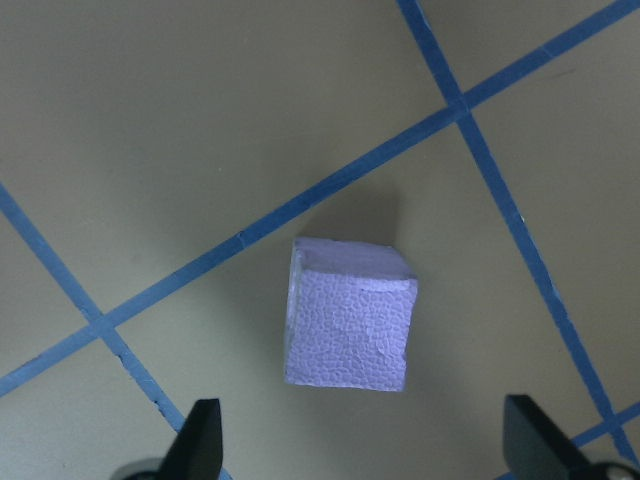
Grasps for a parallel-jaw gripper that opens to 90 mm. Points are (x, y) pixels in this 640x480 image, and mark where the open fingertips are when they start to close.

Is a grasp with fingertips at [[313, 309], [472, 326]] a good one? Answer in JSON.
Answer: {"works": false, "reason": "finger_hits_object"}

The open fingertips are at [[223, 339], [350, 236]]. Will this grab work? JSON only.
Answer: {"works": false, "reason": "slips"}

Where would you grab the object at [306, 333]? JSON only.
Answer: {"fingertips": [[270, 301], [416, 313]]}

